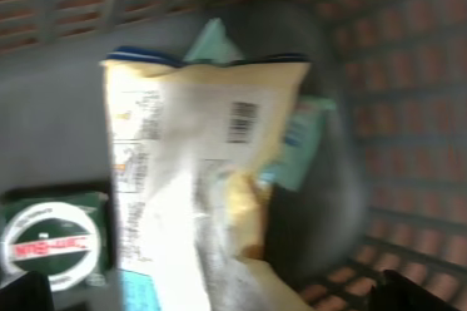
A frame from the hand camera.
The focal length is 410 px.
> from the fingertips, is the snack bag @ <194, 200> under 8.3 centimetres away
a. Yes
b. No
b
